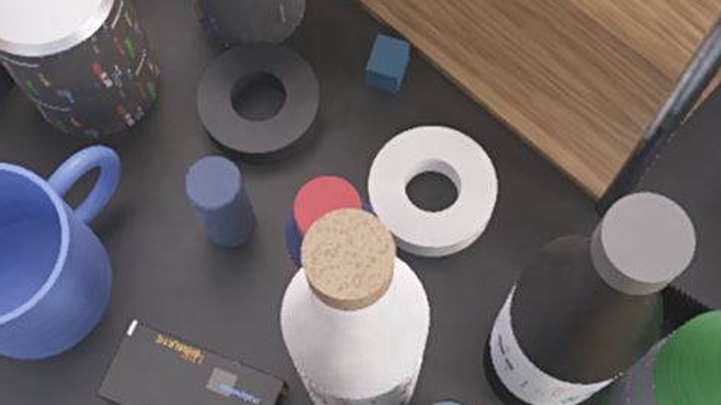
The depth at the bottle near 712,389 is 38 centimeters.
The mug near 8,254 is at a depth of 55 centimeters.
Going straight from the surface at 673,67 to the mug near 8,254 covers 37 centimeters.
In camera coordinates, the block near 387,64 has a depth of 57 centimeters.
The distance from the camera to the surface at 35,351 is 52 centimeters.
